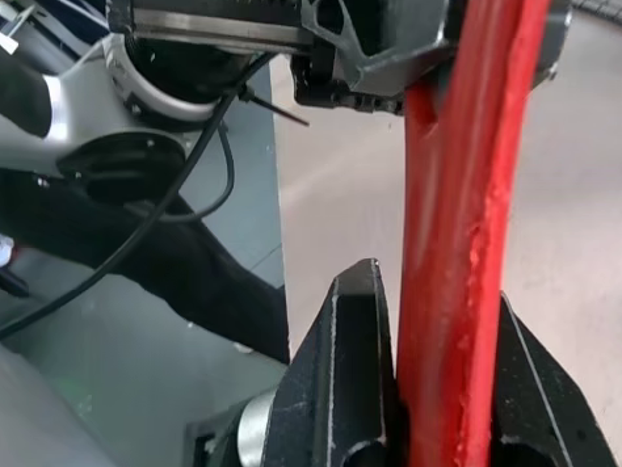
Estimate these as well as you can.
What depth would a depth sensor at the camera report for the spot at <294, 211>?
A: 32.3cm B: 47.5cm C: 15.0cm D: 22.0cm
A

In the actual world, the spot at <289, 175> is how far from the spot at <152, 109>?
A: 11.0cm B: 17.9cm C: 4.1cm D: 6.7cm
A

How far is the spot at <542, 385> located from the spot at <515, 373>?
0.4cm

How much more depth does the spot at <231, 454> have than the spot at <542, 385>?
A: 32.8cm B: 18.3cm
A

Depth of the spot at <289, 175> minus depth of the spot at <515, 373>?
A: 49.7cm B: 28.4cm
B

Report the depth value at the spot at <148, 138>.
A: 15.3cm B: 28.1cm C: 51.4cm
B

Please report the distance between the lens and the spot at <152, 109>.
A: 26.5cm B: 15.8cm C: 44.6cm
A

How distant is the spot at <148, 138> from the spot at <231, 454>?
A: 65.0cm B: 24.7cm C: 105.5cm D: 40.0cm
B

